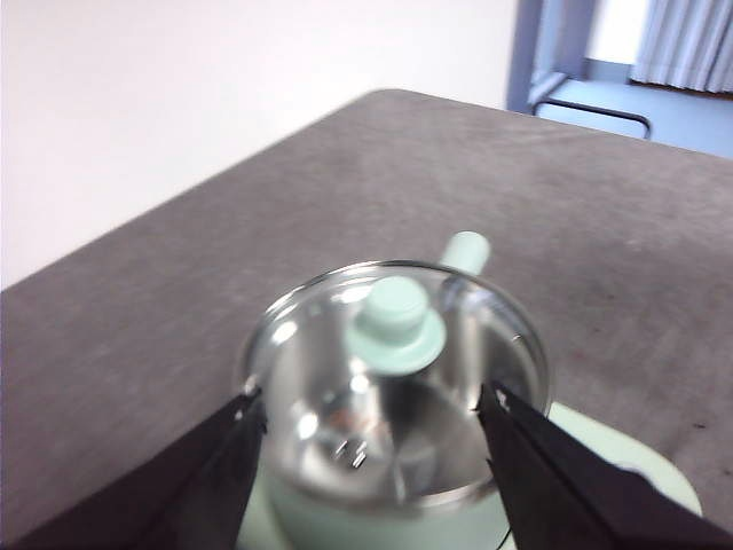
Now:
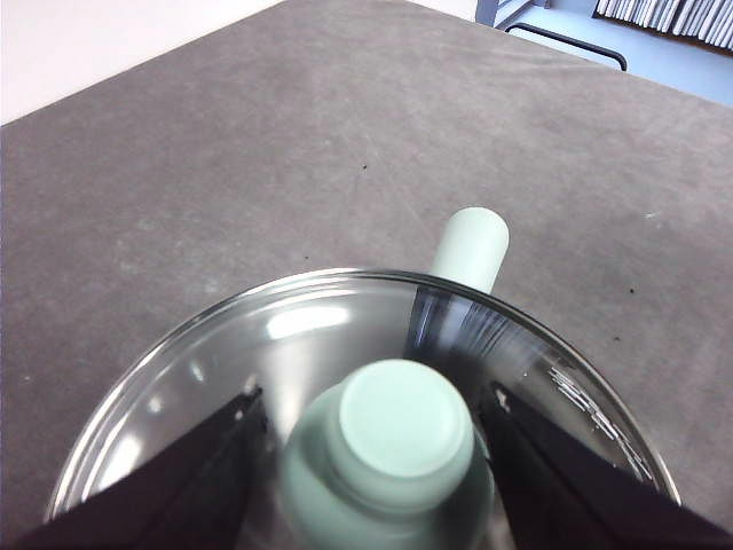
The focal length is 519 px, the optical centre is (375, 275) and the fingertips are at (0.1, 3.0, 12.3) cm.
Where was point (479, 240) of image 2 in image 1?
[467, 251]
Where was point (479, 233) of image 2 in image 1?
[467, 248]
